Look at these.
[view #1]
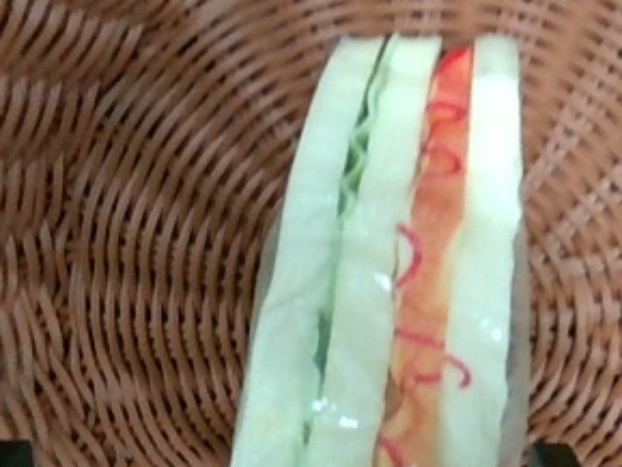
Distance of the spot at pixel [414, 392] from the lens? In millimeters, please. roughly 153 mm
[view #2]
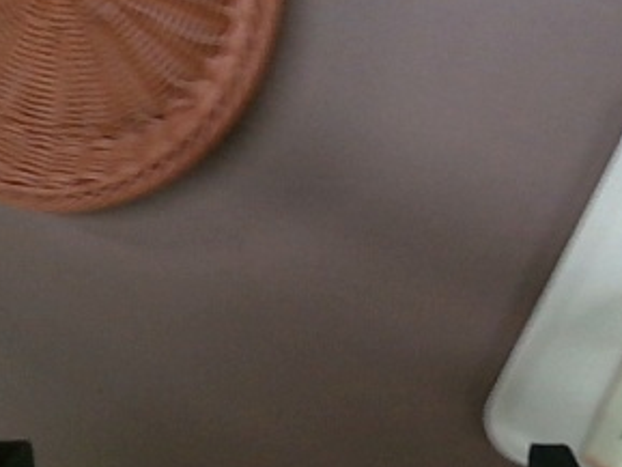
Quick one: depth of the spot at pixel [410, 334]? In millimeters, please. roughly 546 mm
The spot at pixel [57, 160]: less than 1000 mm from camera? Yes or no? yes
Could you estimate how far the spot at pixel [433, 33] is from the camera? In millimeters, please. roughly 495 mm
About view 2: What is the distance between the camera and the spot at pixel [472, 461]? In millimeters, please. roughly 560 mm
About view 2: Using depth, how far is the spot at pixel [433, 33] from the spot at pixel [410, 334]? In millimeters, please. roughly 193 mm
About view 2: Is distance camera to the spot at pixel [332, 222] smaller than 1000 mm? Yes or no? yes
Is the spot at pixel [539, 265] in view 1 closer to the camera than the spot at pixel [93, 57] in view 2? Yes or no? yes
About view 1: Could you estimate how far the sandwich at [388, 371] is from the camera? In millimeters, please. roughly 155 mm
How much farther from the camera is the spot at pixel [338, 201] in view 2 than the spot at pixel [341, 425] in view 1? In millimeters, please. 382 mm
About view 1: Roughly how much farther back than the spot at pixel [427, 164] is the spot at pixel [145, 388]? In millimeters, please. roughly 76 mm
